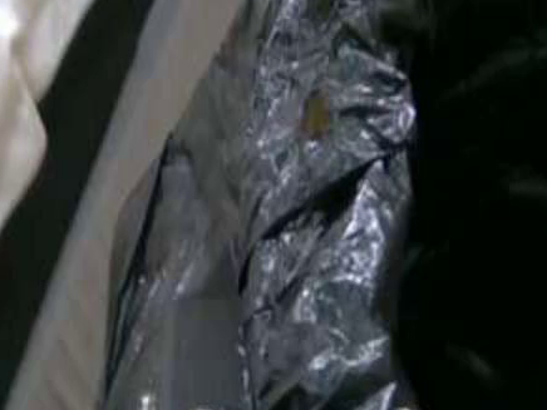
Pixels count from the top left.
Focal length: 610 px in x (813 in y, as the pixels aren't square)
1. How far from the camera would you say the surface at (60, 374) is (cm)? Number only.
48.7
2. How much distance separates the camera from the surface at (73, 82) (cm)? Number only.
57.8
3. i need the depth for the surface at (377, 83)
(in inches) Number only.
5.0
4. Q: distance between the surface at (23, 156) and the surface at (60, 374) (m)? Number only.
0.151
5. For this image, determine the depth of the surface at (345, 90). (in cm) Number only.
12.5
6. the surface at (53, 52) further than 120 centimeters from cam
Nope.
